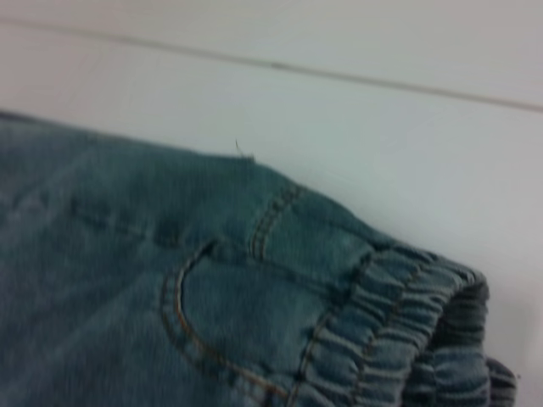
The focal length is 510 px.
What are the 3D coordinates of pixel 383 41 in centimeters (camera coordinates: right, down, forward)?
(7.4, -11.4, 35.9)

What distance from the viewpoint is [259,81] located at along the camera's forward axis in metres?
0.366

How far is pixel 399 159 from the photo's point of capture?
30.4 cm

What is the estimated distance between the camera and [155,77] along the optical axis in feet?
1.288

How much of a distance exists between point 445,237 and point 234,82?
7.33 inches

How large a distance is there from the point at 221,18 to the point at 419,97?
0.584 feet

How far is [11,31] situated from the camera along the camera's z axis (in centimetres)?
48.1

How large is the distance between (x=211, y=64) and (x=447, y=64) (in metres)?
0.168

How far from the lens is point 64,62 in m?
0.435

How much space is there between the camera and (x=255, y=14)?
404mm

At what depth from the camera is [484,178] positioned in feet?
0.946

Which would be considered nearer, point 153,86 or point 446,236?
point 446,236

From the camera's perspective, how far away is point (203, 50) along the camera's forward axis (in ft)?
1.303

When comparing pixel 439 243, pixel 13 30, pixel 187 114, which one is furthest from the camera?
pixel 13 30

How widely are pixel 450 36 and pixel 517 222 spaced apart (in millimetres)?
146

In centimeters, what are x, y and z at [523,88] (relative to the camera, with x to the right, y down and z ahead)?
(15.0, -7.1, 31.5)

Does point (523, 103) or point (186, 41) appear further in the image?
point (186, 41)

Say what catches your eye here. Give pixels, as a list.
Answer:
- ruffled waistband [400,315]
